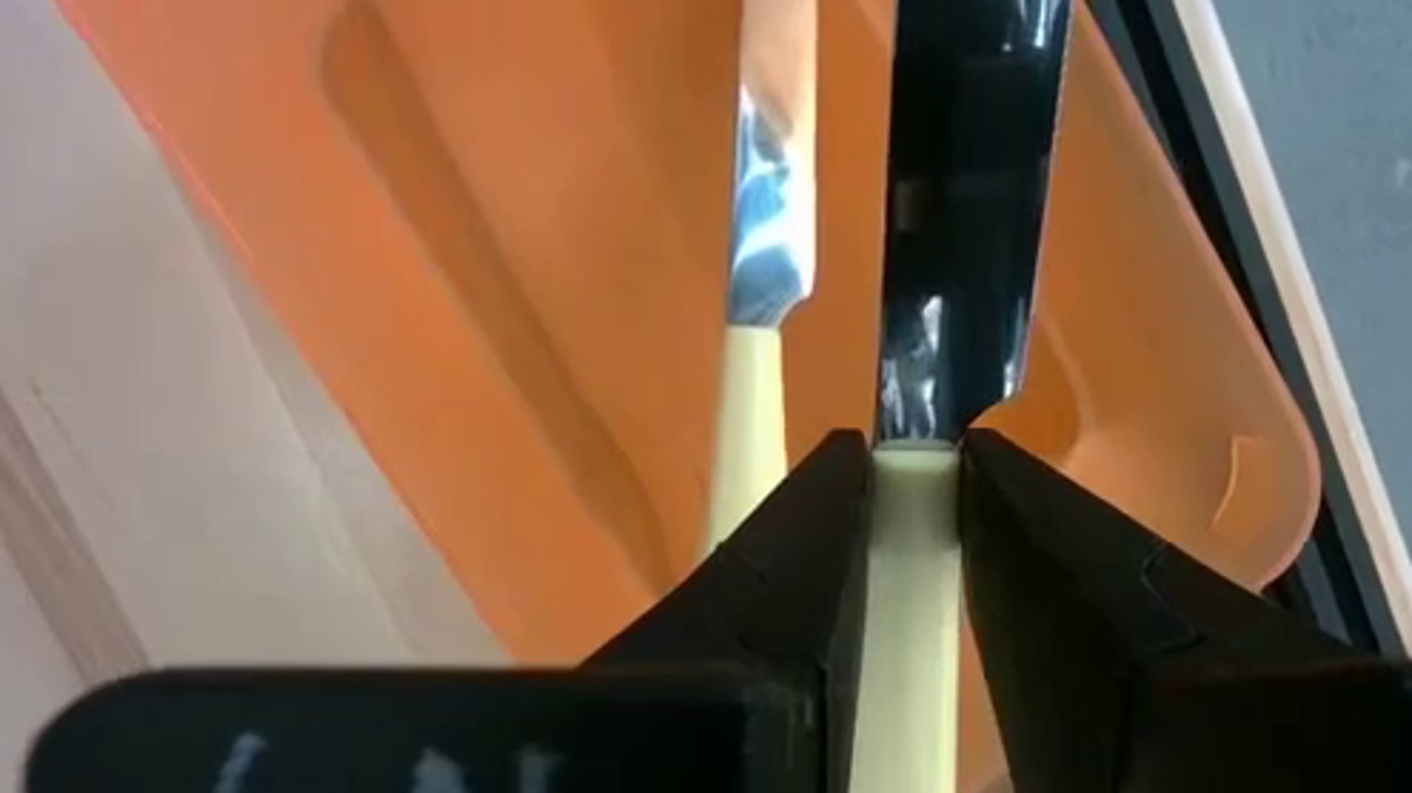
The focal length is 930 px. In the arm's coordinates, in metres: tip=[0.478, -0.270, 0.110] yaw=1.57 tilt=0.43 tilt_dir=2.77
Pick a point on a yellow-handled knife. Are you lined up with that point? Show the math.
Yellow-handled knife: at (931, 152)
Spot straight below the gripper: (926, 478)
Gap right in the picture ≈ -0.002 m
Gap up in the picture ≈ 0.036 m
Picture right, in the arm's axes = (cos(yaw), sin(yaw)) = (cos(1.57), sin(1.57)) = (0.001, 1.000)
Picture up, in the arm's axes = (-sin(yaw), cos(yaw)) = (-1.000, 0.001)
Move = gap right × picture right + gap up × picture up = -0.002 × (0.001, 1.000) + 0.036 × (-1.000, 0.001) = (-0.036, -0.002) m
New position = tip + move = (0.478, -0.270) + (-0.036, -0.002) = (0.442, -0.272) m
Length of the move = √((-0.036)² + (-0.002)²) = 0.036 m
Lined up (within 0.02 m)? 0.036 ≥ 0.02, so no
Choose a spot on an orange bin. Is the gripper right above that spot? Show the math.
Orange bin: at (363, 126)
Spot straight below the gripper: (926, 478)
Gap right in the picture ≈ -0.093 m
Gap up in the picture ≈ 0.061 m
Picture right, in the arm's axes = (cos(yaw), sin(yaw)) = (cos(1.57), sin(1.57)) = (0.001, 1.000)
Picture up, in the arm's axes = (-sin(yaw), cos(yaw)) = (-1.000, 0.001)
Move = gap right × picture right + gap up × picture up = -0.093 × (0.001, 1.000) + 0.061 × (-1.000, 0.001) = (-0.061, -0.093) m
New position = tip + move = (0.478, -0.270) + (-0.061, -0.093) = (0.417, -0.363) m
Length of the move = √((-0.061)² + (-0.093)²) = 0.111 m
Lined up (within 0.02 m)? 0.111 ≥ 0.02, so no
